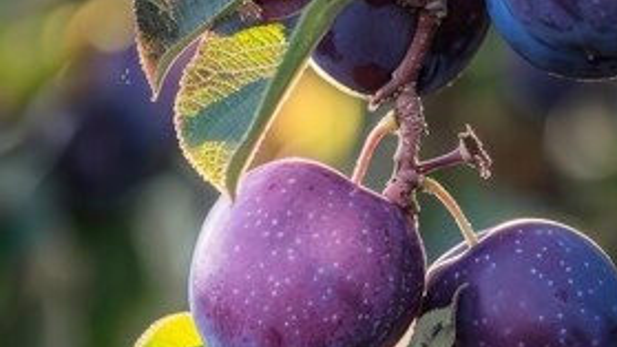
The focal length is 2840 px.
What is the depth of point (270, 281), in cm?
56.8
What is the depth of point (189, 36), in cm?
57.4
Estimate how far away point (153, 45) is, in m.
0.581
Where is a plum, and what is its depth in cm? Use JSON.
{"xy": [304, 277], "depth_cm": 56.7}
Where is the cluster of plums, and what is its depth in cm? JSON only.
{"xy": [509, 284], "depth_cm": 58.7}
